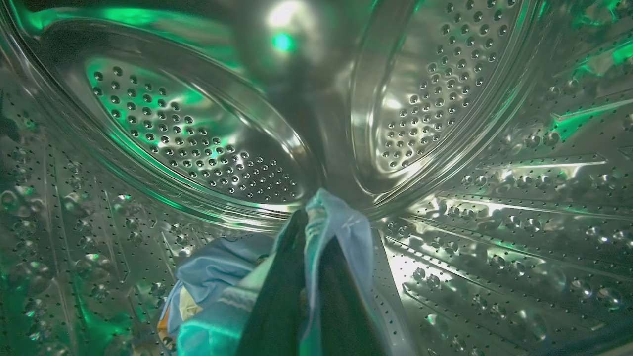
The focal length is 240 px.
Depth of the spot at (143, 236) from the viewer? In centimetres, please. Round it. 27 cm.
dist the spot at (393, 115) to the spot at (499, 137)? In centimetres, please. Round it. 13 cm.
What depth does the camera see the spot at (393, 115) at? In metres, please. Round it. 0.29 m.
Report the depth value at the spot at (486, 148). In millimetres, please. 288 mm.
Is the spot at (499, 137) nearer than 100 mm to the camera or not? No.
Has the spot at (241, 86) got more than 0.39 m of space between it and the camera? No.
